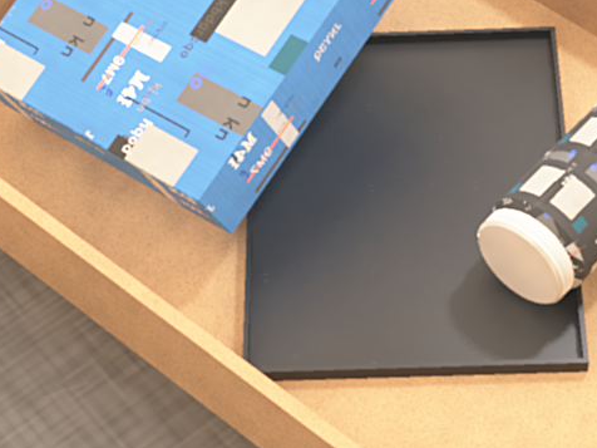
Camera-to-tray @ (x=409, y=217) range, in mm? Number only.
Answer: 1184
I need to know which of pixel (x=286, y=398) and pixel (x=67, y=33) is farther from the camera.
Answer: pixel (x=67, y=33)
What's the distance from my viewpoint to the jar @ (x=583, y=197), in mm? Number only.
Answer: 1099
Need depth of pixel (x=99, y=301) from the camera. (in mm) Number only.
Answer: 1128
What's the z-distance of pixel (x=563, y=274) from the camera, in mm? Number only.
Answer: 1092
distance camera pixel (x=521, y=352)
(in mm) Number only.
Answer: 1118
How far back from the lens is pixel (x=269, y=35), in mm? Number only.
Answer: 1125
